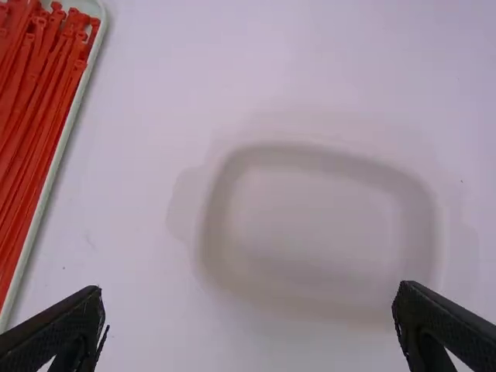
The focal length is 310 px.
At which pixel can you see a white rectangular dish, and how far away, in centimeters?
Answer: 313,225, 27.3 cm
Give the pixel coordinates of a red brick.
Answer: I can't find the red brick in this picture.
